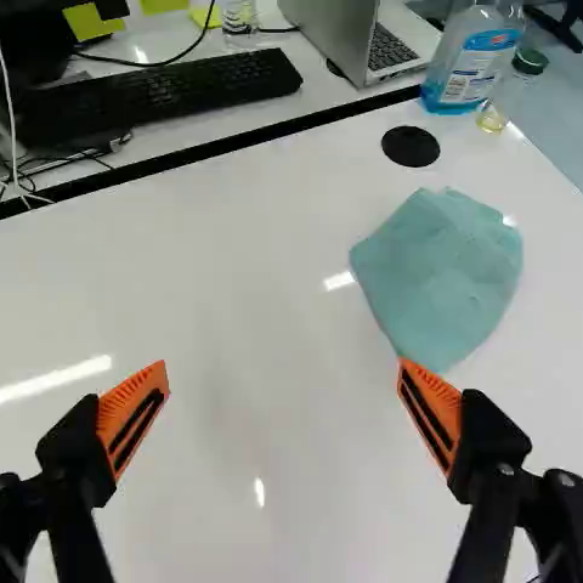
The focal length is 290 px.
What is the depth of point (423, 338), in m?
0.305
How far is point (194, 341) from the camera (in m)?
0.331
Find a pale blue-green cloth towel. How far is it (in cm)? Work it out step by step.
Pixel: (441, 273)
Edge pixels: (391, 217), (492, 331)
Size in pixels = √((492 − 391)² + (331 − 217)²) = 152 px
Actual size ≈ 16.6 cm
Distance from the camera = focal length × actual size / size in pixels = 290 × 16.6 / 152 = 31.7 cm
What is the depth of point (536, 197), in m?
0.413
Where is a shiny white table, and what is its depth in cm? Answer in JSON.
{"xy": [248, 273], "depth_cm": 36.5}
